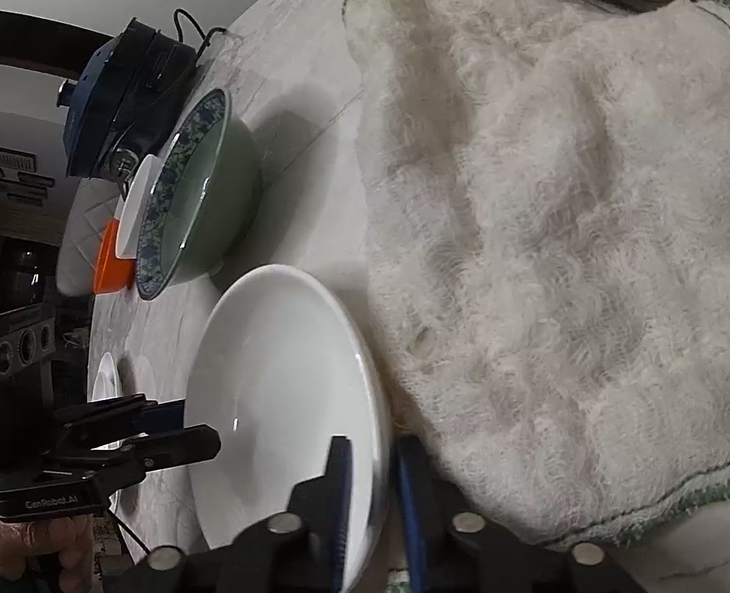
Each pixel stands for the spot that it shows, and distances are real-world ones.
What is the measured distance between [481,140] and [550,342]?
0.207 feet

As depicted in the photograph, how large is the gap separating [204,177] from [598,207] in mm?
281

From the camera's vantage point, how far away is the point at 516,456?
0.087m

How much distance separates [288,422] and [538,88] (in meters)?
0.162

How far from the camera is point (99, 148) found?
0.521 meters

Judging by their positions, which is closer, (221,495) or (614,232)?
(614,232)

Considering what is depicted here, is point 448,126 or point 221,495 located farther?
point 221,495

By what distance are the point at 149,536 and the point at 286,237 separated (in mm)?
372

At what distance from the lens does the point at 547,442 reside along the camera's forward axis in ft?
0.277

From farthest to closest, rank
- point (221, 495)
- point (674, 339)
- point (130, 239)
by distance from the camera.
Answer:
1. point (130, 239)
2. point (221, 495)
3. point (674, 339)

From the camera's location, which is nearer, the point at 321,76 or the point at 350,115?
the point at 350,115

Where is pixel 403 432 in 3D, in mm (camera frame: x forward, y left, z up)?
(117, -12, -42)

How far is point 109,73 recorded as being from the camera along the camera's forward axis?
418mm

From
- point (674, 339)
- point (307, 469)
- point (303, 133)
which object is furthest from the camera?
point (303, 133)

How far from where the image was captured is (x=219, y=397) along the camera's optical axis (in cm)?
19.6

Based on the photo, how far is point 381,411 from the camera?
0.116m

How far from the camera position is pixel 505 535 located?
0.069m

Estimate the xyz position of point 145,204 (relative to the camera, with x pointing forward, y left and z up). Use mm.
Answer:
(305, 192, 86)

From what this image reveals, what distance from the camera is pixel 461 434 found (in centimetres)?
10.1

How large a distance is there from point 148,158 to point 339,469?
0.397m

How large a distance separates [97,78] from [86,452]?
1.768 ft

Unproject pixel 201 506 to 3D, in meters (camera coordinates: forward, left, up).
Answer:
(0.179, 0.090, -0.111)

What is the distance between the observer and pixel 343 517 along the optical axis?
8.1cm
